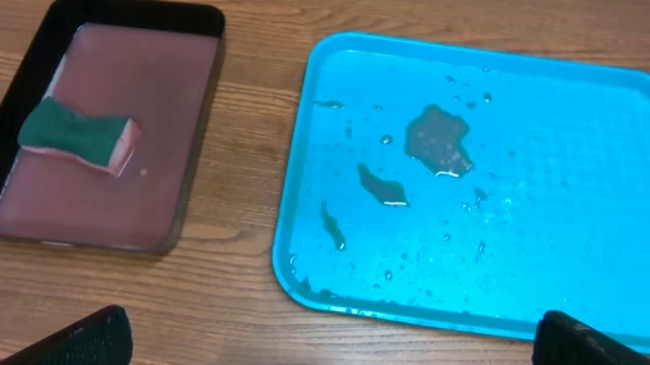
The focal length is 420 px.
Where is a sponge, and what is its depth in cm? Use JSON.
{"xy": [63, 133], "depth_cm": 37.8}
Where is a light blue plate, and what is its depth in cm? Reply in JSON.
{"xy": [589, 238], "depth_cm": 39.3}
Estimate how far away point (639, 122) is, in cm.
45.0
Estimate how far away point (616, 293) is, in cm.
37.2
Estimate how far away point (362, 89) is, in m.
0.449
